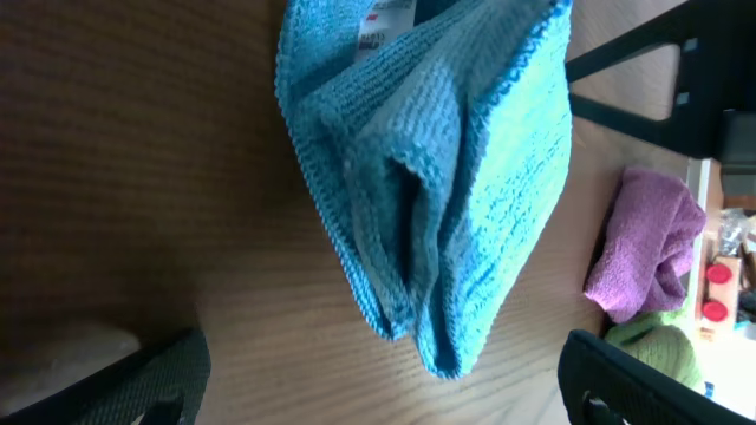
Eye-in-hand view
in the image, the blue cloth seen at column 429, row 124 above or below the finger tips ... Above.
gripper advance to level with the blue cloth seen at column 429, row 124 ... 0.010 m.
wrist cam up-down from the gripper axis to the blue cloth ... Up 0.053 m.
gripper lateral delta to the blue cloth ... Right 0.011 m.
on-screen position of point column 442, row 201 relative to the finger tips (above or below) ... Above.
